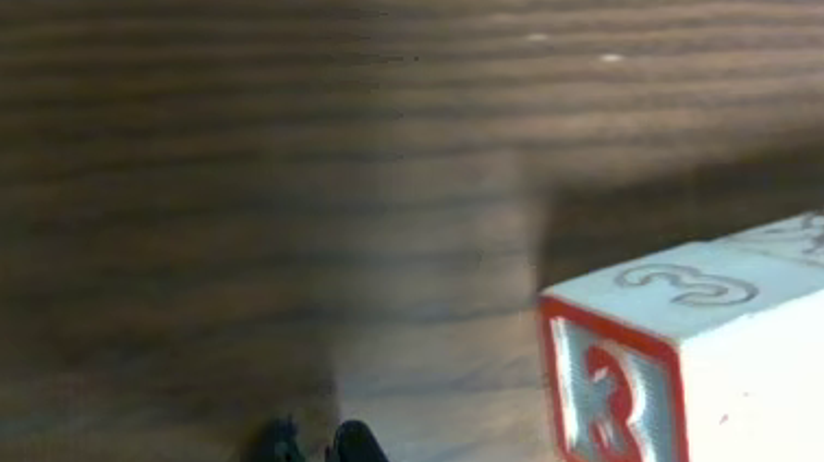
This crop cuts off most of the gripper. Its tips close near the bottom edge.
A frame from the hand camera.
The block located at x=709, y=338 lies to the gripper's right.
